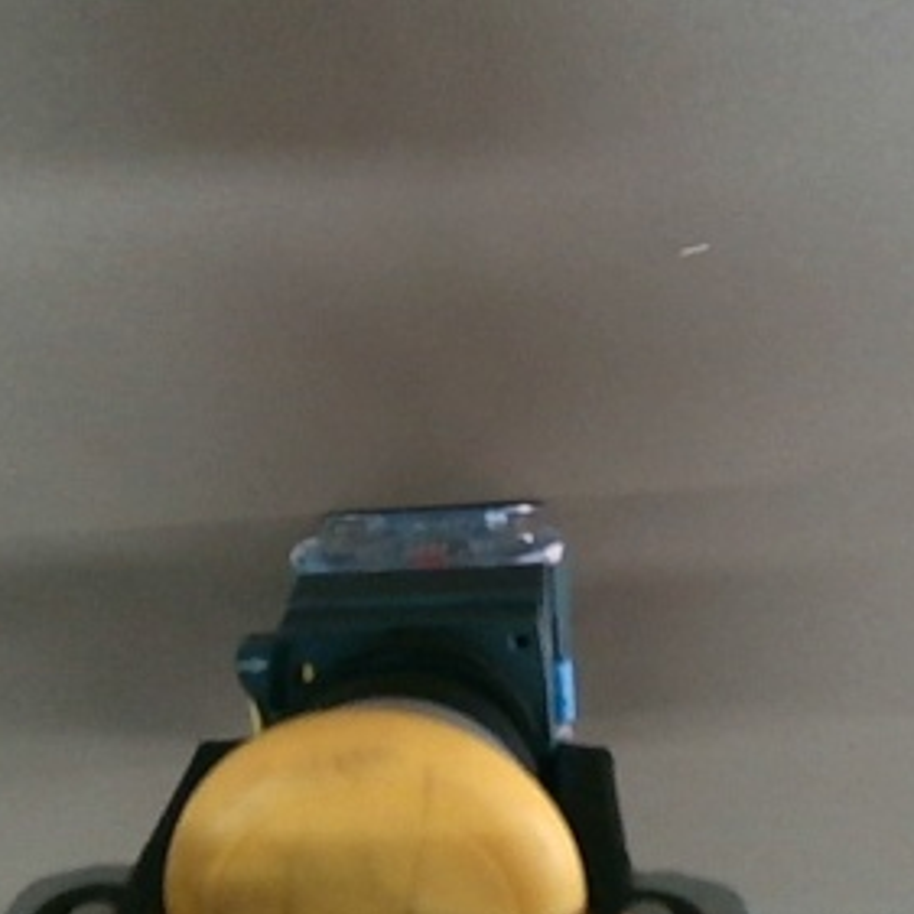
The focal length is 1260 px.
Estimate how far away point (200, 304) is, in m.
0.174
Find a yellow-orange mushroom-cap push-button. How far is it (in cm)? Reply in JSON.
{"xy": [372, 873], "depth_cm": 11.5}
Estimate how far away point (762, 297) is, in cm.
17.7
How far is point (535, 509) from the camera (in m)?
0.185
